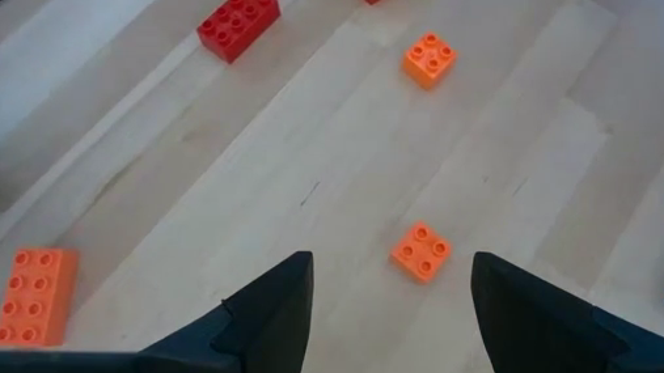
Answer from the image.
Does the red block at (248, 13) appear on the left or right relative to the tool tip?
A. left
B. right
A. left
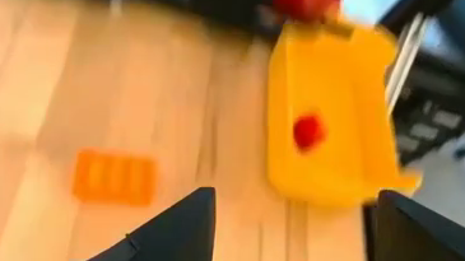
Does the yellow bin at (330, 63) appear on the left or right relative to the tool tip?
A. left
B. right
B. right
